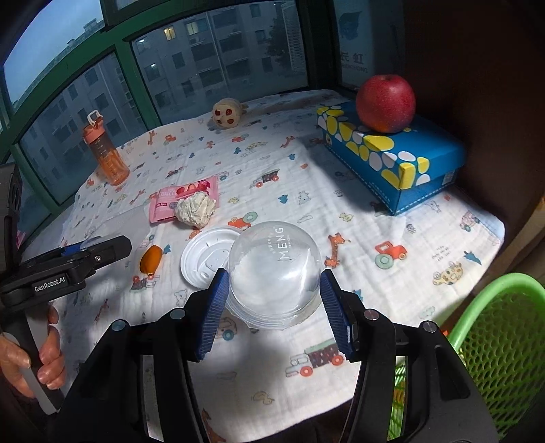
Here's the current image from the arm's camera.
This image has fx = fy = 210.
Assess if pixel (307, 371) is at a larger distance from the camera than pixel (290, 45).
A) No B) Yes
=> A
Assess if pixel (191, 57) is at a larger distance from the camera than pixel (384, 168).
A) No B) Yes
=> B
Tell me if pixel (146, 367) is beyond 29cm from the camera.
A) No B) Yes
=> A
